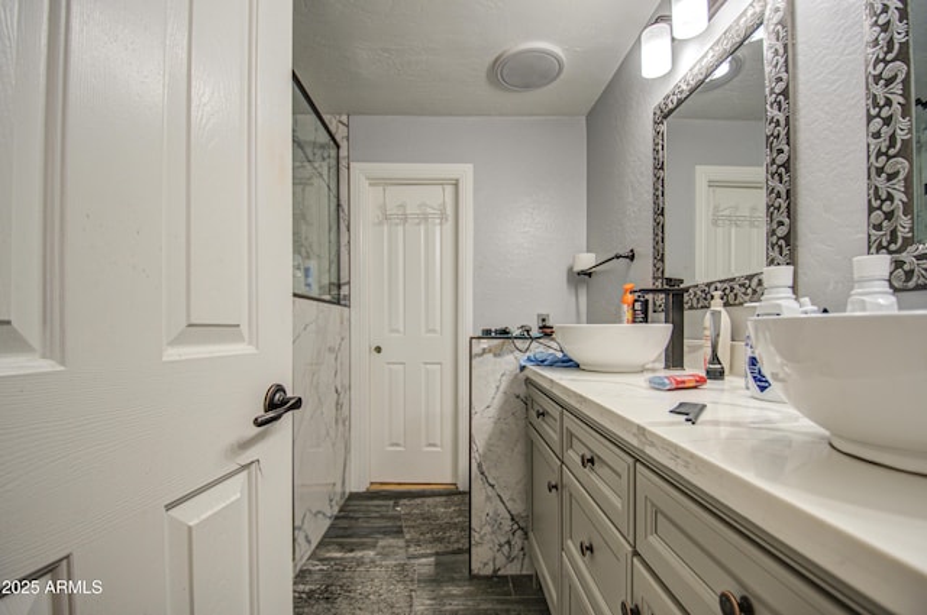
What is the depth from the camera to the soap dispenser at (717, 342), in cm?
94.1
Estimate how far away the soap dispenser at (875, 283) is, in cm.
54.5
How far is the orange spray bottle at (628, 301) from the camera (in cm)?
130.4
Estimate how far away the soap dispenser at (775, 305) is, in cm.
66.7
